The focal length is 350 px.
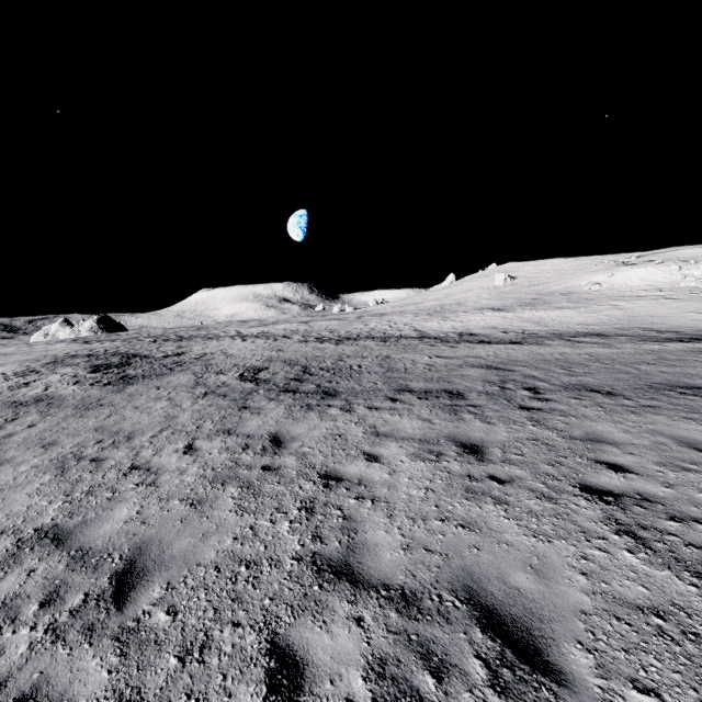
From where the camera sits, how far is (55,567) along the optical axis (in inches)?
171

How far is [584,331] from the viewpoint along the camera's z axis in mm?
24312

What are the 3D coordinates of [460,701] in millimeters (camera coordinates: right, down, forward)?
(808, 2596, 2600)

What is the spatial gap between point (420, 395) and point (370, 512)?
6.44m

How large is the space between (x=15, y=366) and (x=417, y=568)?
116 feet

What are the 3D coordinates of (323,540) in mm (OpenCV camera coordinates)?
(-360, 2436, 4520)

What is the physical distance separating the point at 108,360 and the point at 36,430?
19.9 meters

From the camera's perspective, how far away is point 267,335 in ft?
142

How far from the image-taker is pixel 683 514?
454cm

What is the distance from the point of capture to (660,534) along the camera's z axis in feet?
13.8

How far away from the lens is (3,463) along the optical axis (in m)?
7.85

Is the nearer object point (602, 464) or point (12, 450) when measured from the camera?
point (602, 464)

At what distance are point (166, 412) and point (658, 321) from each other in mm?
31652

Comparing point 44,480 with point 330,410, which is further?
point 330,410

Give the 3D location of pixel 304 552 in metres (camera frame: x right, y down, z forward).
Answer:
(-0.57, 2.48, 4.32)

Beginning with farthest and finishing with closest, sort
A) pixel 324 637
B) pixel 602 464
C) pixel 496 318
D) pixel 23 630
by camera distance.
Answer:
pixel 496 318 > pixel 602 464 > pixel 23 630 > pixel 324 637

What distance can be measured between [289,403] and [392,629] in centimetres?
844

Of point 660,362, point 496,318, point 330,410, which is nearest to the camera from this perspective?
point 330,410

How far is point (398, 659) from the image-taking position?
294cm

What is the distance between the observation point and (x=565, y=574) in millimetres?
3709

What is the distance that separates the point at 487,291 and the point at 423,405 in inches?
2286

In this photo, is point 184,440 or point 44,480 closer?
point 44,480

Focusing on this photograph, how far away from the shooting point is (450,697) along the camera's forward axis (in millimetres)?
2633
